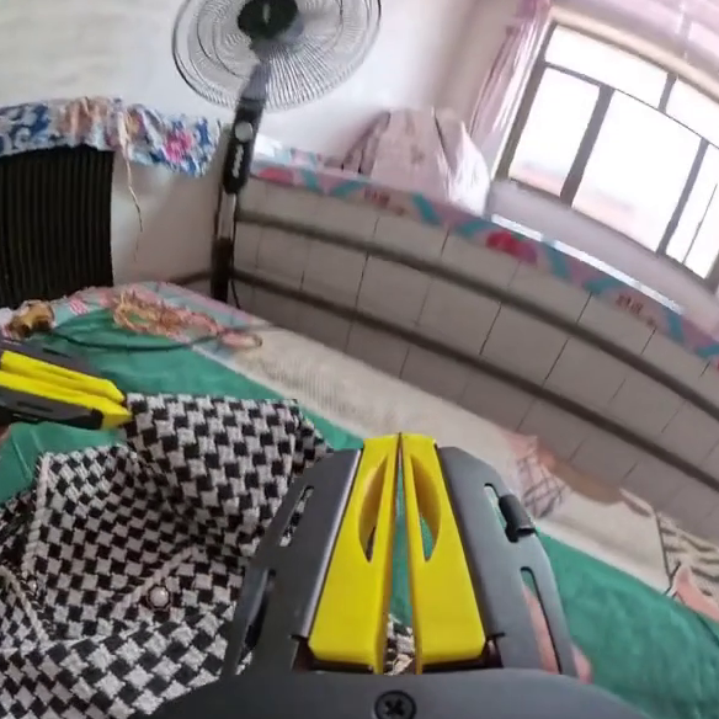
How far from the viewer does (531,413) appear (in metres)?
1.260

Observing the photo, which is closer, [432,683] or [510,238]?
[432,683]

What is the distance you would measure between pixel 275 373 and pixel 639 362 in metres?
1.236

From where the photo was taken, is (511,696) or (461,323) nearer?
(511,696)

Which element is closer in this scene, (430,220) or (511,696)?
(511,696)

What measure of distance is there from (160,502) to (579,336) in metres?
1.318

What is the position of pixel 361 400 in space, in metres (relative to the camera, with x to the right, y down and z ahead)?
(0.004, 0.086, 0.721)

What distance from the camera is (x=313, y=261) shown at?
1.553 m

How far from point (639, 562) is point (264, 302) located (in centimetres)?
177.7

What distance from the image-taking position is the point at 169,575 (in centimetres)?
26.9

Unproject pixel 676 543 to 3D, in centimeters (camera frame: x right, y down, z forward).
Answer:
(70.0, 35.9, 46.4)

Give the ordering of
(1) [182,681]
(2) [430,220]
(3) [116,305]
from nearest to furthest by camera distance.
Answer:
1. (1) [182,681]
2. (3) [116,305]
3. (2) [430,220]

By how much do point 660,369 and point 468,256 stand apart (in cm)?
84.1

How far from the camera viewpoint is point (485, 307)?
4.139ft

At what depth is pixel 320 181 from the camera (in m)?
1.419

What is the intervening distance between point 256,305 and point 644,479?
200.2 centimetres

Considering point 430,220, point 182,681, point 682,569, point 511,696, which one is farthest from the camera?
point 430,220

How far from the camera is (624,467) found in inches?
43.18

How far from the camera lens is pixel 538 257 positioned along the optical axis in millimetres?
1121

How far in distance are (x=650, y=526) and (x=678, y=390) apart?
2.494 feet

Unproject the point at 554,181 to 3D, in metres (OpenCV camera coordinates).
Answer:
(1.771, -1.822, 2.827)

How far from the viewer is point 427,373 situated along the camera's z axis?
1441 millimetres

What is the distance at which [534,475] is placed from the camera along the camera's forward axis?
1.974 feet
